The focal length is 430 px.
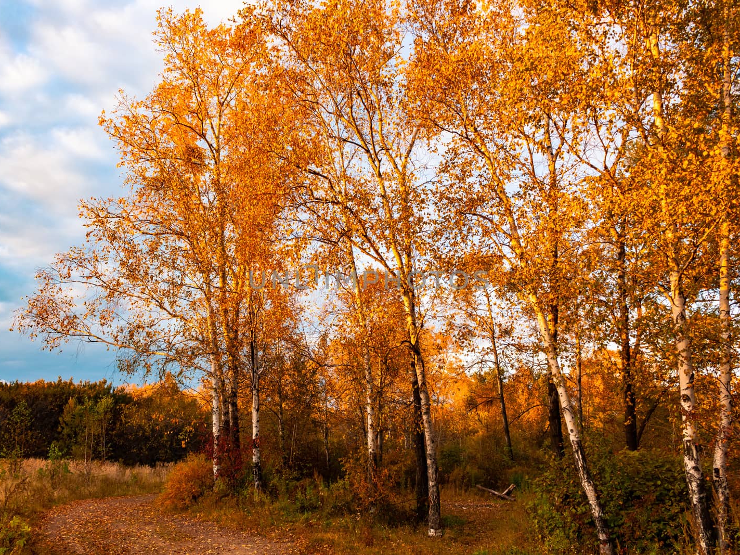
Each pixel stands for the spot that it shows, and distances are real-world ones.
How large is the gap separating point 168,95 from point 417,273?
12801 mm

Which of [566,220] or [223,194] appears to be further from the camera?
[223,194]

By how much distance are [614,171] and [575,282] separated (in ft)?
8.02

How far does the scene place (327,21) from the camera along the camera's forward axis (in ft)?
37.3

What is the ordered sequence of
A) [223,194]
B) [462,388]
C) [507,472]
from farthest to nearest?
[462,388] → [507,472] → [223,194]

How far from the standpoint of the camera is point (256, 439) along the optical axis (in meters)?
13.7

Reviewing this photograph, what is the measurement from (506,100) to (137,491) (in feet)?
66.0

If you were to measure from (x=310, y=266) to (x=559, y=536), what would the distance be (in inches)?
323

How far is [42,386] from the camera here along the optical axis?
26.8 meters

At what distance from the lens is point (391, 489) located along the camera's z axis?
40.5 ft

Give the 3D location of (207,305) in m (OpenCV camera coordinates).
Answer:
(-5.53, 0.95, 14.71)

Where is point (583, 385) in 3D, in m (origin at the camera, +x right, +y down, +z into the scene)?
(12.45, 6.30, 25.40)

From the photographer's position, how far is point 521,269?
881cm

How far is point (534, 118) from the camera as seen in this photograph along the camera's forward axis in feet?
30.5

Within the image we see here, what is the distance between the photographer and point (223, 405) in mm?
16446

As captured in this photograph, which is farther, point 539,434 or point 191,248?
point 539,434

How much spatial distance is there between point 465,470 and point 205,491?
1345 cm

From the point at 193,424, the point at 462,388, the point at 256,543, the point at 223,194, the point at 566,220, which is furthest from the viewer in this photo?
the point at 462,388

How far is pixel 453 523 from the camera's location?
41.4 ft

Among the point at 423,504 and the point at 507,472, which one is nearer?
the point at 423,504

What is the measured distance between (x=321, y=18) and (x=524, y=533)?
13717 millimetres

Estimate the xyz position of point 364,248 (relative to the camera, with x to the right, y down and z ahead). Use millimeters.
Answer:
(-155, -755, 11460)

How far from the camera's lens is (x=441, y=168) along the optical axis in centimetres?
1036
